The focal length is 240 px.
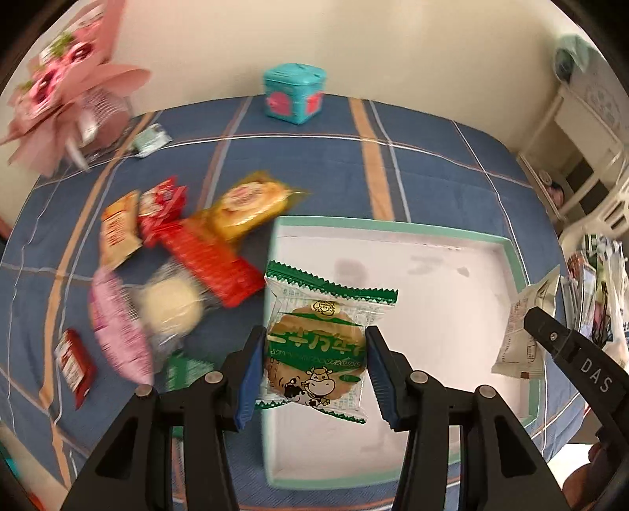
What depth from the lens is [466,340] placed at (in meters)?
0.206

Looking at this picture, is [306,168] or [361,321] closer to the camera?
[361,321]

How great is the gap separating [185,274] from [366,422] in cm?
19.8

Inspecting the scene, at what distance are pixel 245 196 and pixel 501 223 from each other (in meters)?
0.356

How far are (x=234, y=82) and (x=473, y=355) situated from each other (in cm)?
56.8

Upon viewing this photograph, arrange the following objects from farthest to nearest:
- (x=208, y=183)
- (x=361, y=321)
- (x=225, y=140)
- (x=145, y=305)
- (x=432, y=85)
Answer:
(x=432, y=85), (x=225, y=140), (x=208, y=183), (x=145, y=305), (x=361, y=321)

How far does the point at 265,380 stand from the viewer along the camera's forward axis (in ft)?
0.349

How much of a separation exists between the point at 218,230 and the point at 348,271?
0.125 m

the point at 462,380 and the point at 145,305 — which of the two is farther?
the point at 462,380

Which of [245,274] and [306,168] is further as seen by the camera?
[306,168]

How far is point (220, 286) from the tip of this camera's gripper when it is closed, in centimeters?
9.1

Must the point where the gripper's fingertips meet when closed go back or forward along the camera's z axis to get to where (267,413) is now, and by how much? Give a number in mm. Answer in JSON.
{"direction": "forward", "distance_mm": 35}

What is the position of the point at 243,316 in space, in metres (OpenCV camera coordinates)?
(-0.061, 0.041, 0.205)

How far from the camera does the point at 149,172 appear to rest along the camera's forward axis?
10.57 inches

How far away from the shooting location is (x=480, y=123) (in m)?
0.391

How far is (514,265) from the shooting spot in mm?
227

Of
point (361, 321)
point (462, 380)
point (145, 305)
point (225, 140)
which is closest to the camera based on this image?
point (361, 321)

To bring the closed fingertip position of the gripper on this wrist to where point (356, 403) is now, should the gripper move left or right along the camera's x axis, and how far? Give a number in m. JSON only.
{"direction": "right", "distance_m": 0.021}

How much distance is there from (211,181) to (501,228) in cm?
40.9

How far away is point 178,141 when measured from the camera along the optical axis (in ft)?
0.976

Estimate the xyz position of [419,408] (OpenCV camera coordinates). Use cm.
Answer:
(3.4, 4.5, 6.3)

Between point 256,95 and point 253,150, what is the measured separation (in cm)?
20.0

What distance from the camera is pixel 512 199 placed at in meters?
0.313

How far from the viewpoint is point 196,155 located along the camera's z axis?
28.3 cm

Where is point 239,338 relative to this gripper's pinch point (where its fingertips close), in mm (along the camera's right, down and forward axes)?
(-64, 24, 66)

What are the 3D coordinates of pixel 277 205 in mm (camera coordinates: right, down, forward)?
(-33, -60, 215)

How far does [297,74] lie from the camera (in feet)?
0.853
